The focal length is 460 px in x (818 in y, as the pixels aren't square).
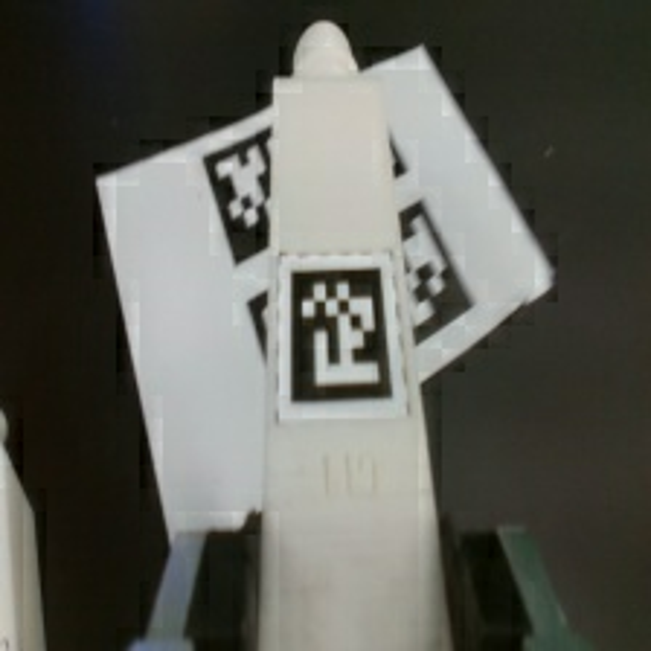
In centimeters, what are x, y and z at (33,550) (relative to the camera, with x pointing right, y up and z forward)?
(-10.6, -4.6, 16.5)

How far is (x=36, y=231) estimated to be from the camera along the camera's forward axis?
223 millimetres

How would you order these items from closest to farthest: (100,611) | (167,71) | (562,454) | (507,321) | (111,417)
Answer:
(100,611), (111,417), (562,454), (507,321), (167,71)

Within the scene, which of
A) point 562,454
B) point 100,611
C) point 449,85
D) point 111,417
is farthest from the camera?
point 449,85

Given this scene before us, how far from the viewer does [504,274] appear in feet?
0.83

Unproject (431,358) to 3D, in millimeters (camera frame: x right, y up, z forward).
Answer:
(50, -11, 225)

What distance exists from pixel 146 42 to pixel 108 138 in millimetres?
54

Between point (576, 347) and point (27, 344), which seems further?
point (576, 347)

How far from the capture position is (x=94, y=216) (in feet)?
0.76

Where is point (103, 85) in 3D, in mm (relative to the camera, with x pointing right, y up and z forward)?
(-132, 77, 267)

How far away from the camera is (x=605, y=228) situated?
278 millimetres

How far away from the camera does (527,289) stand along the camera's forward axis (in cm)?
25.0

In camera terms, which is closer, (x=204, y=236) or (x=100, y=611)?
(x=100, y=611)

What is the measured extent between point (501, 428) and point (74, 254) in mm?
208

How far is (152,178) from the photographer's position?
0.24m

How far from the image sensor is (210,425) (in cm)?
19.8

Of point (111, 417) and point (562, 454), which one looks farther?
point (562, 454)

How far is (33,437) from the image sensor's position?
0.19 meters

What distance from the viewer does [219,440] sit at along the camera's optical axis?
19.6cm

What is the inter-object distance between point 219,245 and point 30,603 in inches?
4.66

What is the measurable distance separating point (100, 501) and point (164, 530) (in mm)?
26

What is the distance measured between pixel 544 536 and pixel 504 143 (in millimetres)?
151

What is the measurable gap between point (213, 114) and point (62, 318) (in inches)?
4.16
